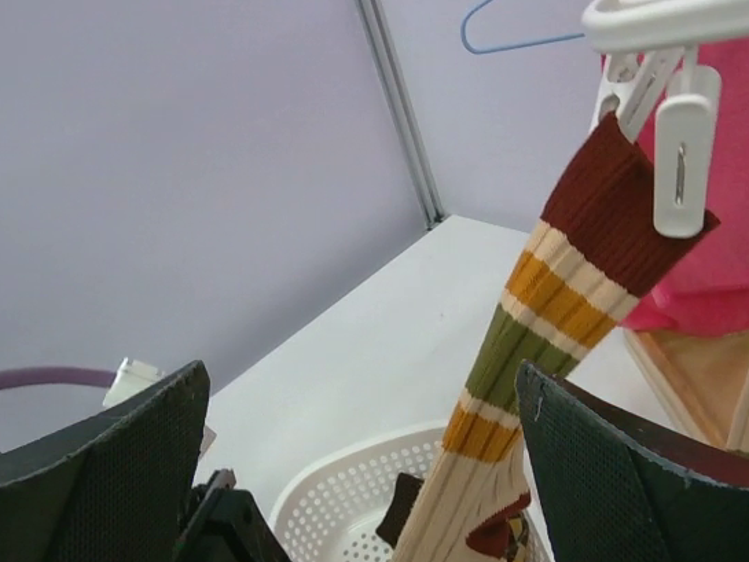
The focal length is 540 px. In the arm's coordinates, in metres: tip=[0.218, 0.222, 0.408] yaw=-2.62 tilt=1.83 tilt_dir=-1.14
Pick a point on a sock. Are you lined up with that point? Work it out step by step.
Sock: pixel (594, 256)
Where the gripper would land if it went straight down: below the picture
Error right in the picture: about 0.084 m
Error up in the picture: about 0.068 m
Picture right, in the arm's axes = (cos(yaw), sin(yaw)) = (cos(-2.62), sin(-2.62)) = (-0.867, -0.498)
Picture up, in the arm's axes = (-sin(yaw), cos(yaw)) = (0.498, -0.867)
Move = error right * picture right + error up * picture up = 0.084 * (-0.867, -0.498) + 0.068 * (0.498, -0.867) = (-0.039, -0.101) m
Goal = tip + move = (0.218, 0.222) + (-0.039, -0.101) = (0.179, 0.121) m
Distance to move = sqrt((-0.039)^2 + (-0.101)^2) = 0.108 m
Lined up (within 0.02 m)? 0.108 >= 0.02, so no
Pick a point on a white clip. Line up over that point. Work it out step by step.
White clip: pixel (689, 110)
Where the gripper would land if it went straight down: below the picture
Error right in the picture: about 0.113 m
Error up in the picture: about 0.052 m
Picture right, in the arm's axes = (cos(yaw), sin(yaw)) = (cos(-2.62), sin(-2.62)) = (-0.867, -0.498)
Picture up, in the arm's axes = (-sin(yaw), cos(yaw)) = (0.498, -0.867)
Move = error right * picture right + error up * picture up = 0.113 * (-0.867, -0.498) + 0.052 * (0.498, -0.867) = (-0.072, -0.101) m
Goal = tip + move = (0.218, 0.222) + (-0.072, -0.101) = (0.146, 0.121) m
Distance to move = sqrt((-0.072)^2 + (-0.101)^2) = 0.124 m
Lined up before moving (within 0.02 m)? 0.124 >= 0.02, so no
